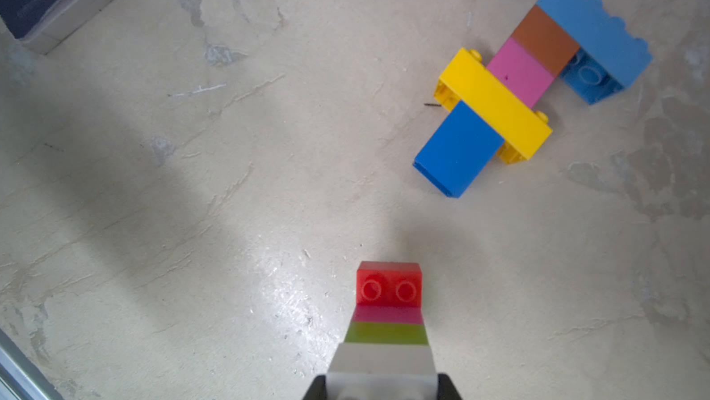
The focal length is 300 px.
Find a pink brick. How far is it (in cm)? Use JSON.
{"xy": [517, 69], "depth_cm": 15.8}
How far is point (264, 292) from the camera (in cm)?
20.8
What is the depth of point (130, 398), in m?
0.22
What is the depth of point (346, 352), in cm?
10.0
